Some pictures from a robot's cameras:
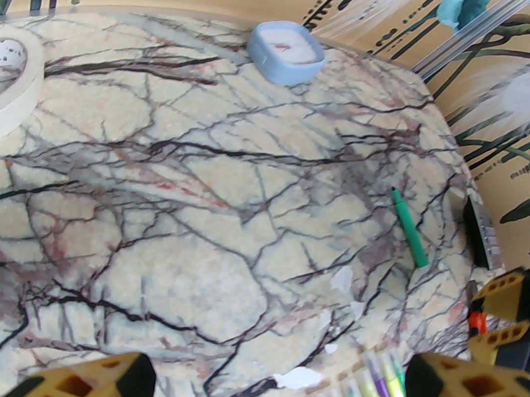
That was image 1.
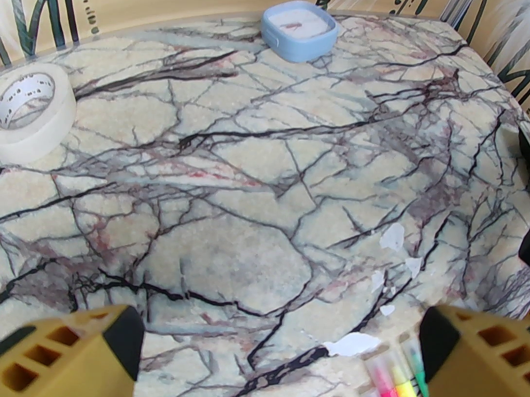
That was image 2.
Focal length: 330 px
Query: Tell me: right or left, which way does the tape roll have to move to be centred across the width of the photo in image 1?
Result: right
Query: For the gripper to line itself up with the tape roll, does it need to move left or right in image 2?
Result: left
